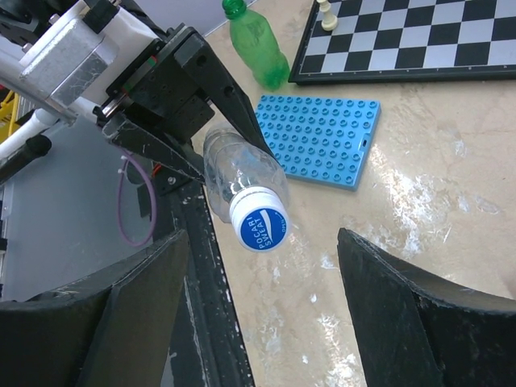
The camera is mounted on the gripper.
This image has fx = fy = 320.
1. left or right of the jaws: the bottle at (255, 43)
The answer is left.
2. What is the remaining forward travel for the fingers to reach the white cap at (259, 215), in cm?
About 1.5 centimeters.
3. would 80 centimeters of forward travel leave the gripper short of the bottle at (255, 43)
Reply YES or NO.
NO
